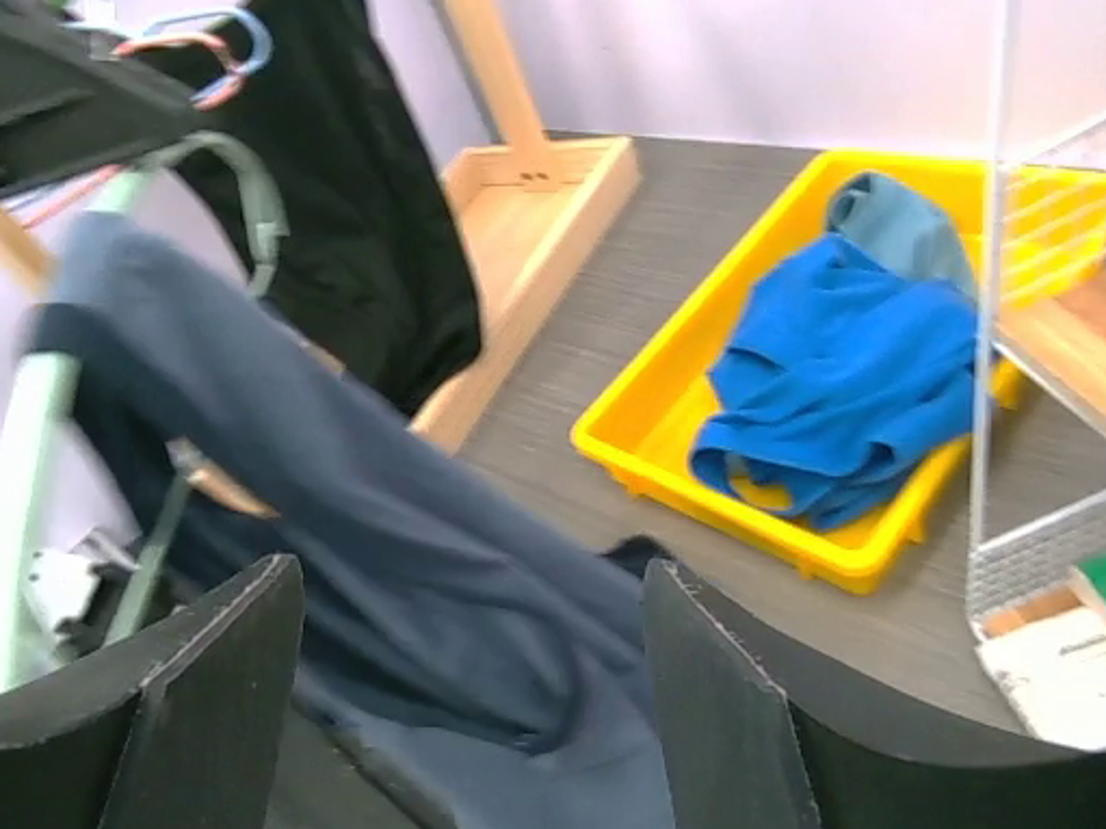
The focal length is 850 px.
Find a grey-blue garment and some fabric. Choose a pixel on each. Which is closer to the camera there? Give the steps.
Grey-blue garment: pixel (472, 639), depth ≈ 34.6 cm
Fabric: pixel (843, 369), depth ≈ 52.9 cm
Comparison: 34.6 < 52.9
Answer: grey-blue garment
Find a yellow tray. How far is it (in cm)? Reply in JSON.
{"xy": [650, 399], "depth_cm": 68.3}
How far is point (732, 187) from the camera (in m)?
0.869
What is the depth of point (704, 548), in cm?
61.0
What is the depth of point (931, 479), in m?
0.504
